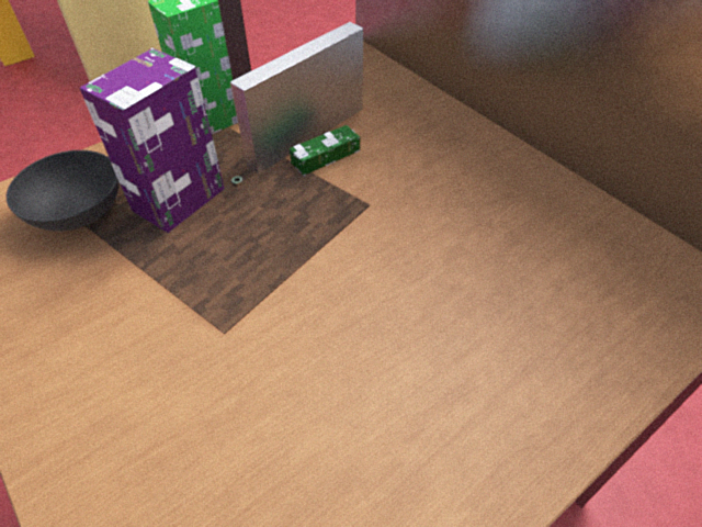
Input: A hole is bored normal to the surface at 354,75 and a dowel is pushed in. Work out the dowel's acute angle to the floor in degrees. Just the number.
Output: 0
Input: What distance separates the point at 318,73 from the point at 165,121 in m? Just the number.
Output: 0.284
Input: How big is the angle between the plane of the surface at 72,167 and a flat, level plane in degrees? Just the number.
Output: 60
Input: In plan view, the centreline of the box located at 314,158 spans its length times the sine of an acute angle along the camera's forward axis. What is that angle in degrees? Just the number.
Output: 34
